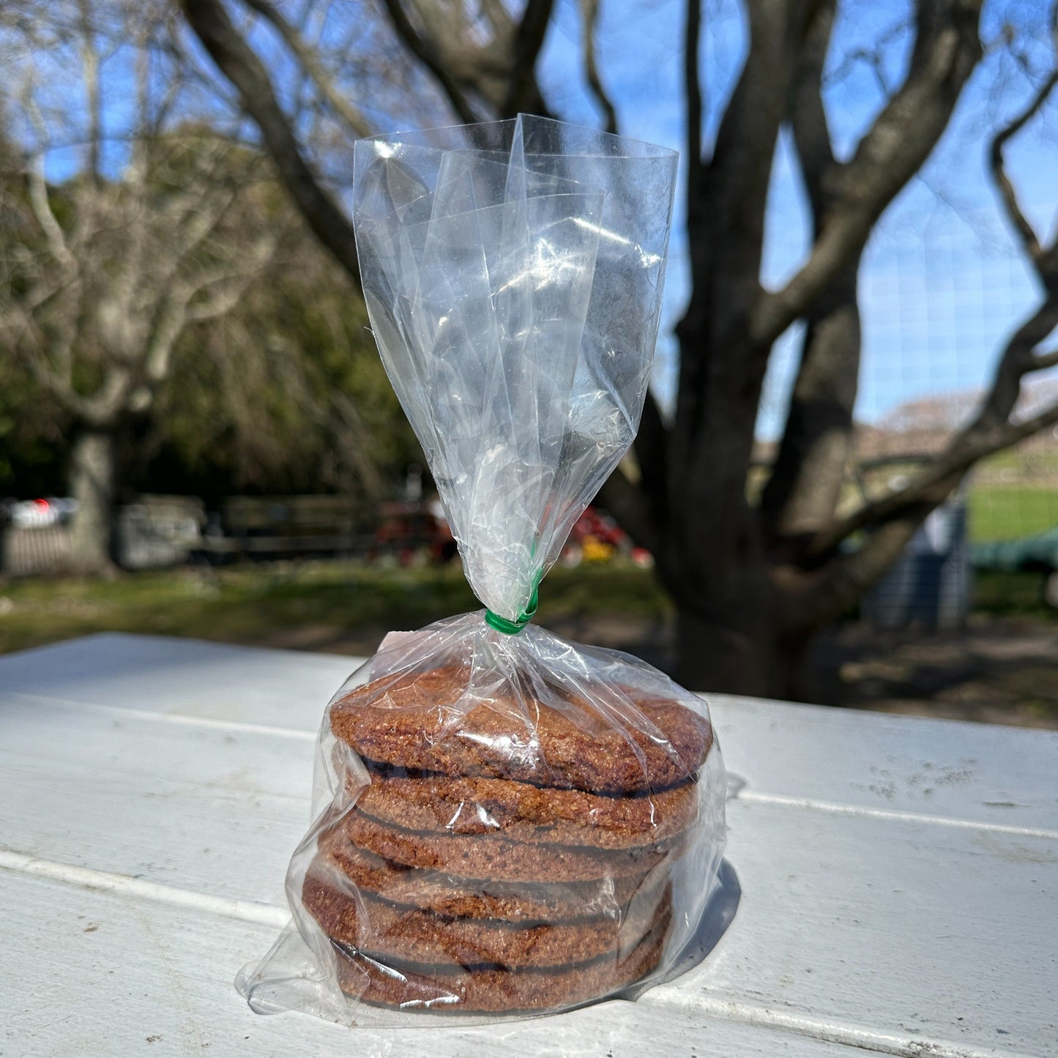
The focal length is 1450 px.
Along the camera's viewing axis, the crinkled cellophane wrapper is 12.8 inches out.
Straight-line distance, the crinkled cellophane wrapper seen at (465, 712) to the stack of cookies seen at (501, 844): 1.2 inches.
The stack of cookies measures 3.5 inches across.
